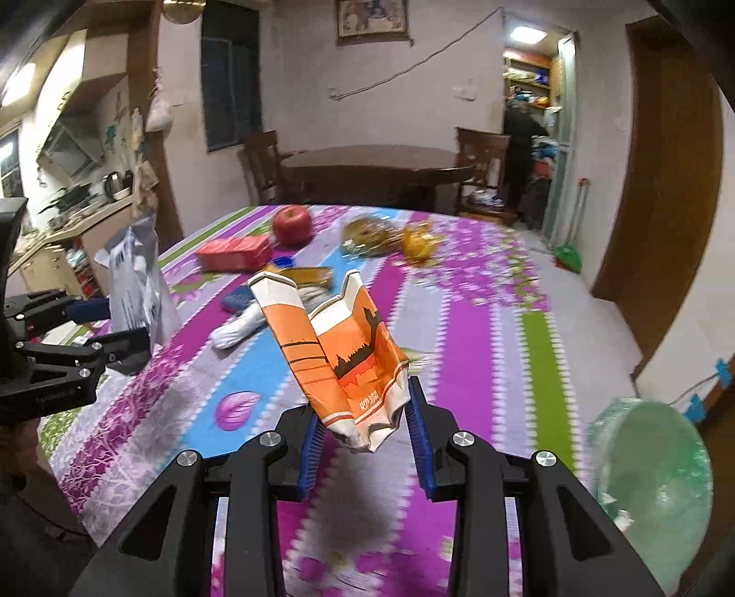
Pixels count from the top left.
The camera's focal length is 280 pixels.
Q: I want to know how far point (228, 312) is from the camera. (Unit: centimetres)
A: 34.4 centimetres
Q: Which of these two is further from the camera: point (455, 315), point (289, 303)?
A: point (455, 315)
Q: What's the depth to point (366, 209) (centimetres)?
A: 66.4 centimetres
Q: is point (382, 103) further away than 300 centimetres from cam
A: nope
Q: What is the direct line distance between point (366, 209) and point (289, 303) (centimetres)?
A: 59.8 centimetres
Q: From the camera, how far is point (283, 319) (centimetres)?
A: 11.5 centimetres
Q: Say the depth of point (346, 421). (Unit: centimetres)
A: 9.7 centimetres
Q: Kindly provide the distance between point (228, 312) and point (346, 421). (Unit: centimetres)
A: 30.6 centimetres
